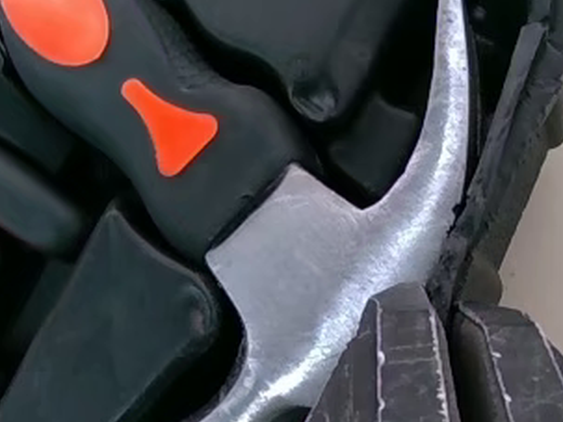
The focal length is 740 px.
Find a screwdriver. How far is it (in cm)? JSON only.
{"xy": [201, 144], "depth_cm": 12.2}
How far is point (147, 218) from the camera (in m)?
0.13
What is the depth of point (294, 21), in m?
0.12
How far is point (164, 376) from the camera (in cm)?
11.4
